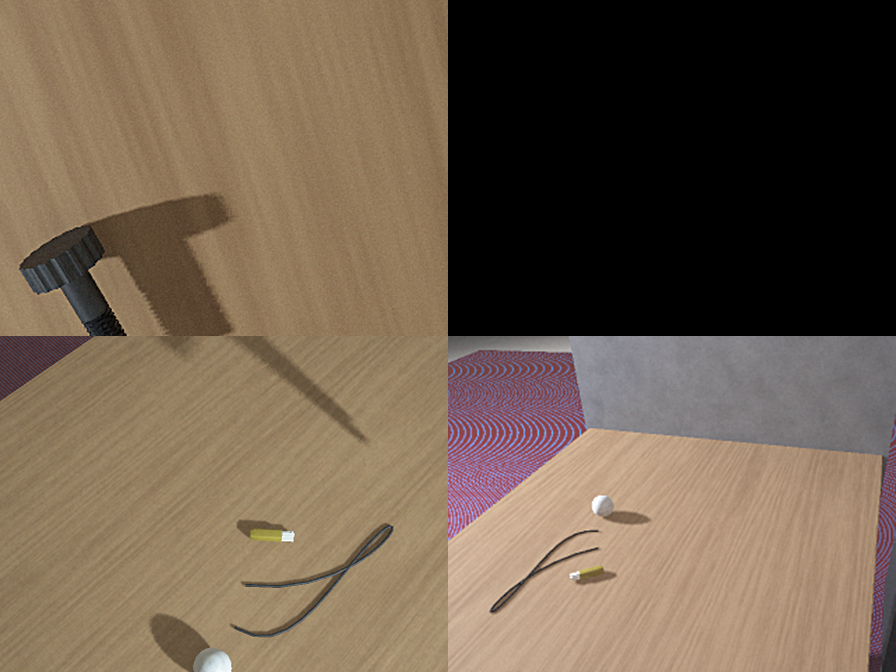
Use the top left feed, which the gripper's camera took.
the bolt located at <83, 293> camera distance (cm) ... 19.0
pixel <79, 94> camera distance (cm) ... 19.3
pixel <291, 27> camera distance (cm) ... 19.4
pixel <42, 136> camera distance (cm) ... 19.5
